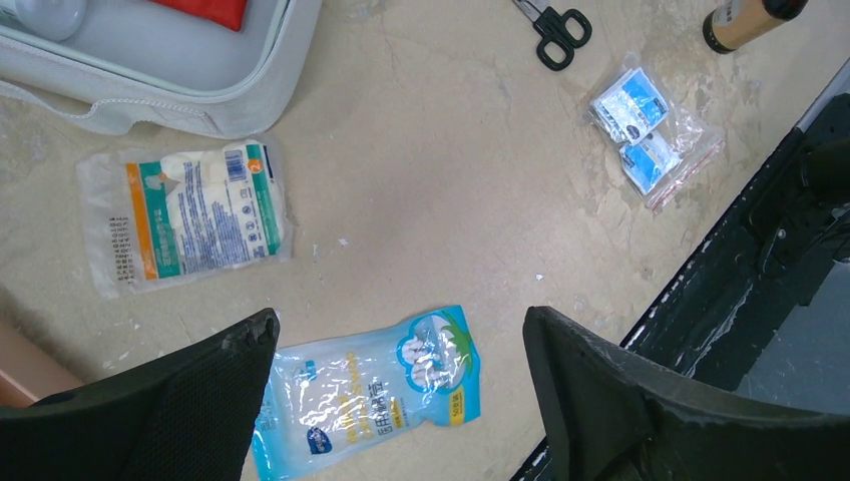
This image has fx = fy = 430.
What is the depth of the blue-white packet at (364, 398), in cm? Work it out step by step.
True span ≈ 8.1 cm
Endpoints: (348, 336), (376, 444)
Span in the image = √((376 − 348)² + (444 − 336)²) = 112 px
Distance from the camera = focal length × true span ÷ span in the image = 430 × 8.1 ÷ 112 = 31.1 cm
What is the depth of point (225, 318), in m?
0.304
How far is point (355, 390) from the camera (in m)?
0.309
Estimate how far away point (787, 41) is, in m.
0.453
